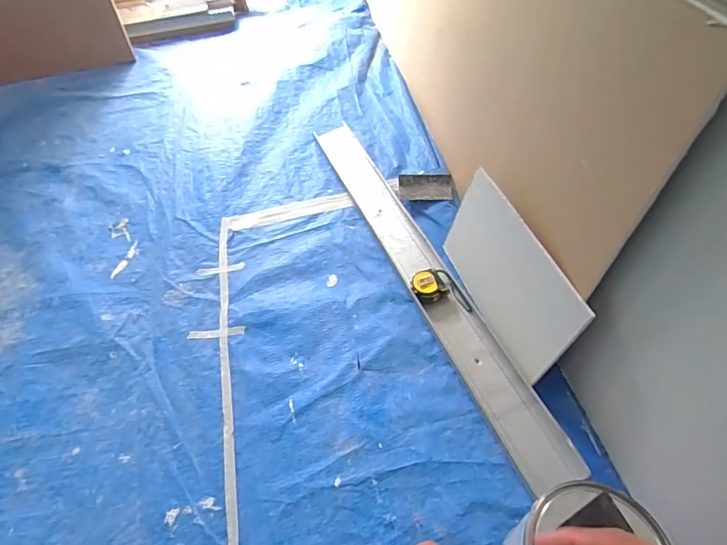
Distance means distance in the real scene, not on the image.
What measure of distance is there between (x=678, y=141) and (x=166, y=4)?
200.7 cm

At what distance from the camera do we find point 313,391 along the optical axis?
887mm

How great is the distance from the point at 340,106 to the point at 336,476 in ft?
3.703

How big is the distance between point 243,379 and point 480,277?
52.0 centimetres

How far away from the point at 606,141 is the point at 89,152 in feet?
4.715

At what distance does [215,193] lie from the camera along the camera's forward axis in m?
1.263

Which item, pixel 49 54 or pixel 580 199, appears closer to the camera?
pixel 580 199

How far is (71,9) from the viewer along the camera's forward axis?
66.20 inches

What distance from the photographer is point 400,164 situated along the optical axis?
127.6 cm

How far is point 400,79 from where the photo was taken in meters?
1.572

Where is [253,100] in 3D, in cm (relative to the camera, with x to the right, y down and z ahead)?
(-36.5, -57.2, 154.6)

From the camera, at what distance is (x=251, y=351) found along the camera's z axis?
0.955 meters

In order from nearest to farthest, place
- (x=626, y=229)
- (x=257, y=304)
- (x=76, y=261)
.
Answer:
(x=626, y=229), (x=257, y=304), (x=76, y=261)

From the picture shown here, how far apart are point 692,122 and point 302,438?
28.84 inches

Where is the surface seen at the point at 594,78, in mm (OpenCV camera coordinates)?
(354, -298, 709)

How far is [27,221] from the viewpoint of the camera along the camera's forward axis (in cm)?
124.4

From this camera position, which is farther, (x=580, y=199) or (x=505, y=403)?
(x=505, y=403)

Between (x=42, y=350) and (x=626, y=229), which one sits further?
(x=42, y=350)

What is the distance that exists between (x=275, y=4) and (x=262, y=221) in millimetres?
1382

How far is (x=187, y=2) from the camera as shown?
1.876m

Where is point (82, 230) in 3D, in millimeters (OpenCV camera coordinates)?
(-737, -111, 1219)

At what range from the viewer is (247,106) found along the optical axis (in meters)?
1.531

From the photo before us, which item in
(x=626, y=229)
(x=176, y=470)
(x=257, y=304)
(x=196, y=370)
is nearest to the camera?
(x=626, y=229)
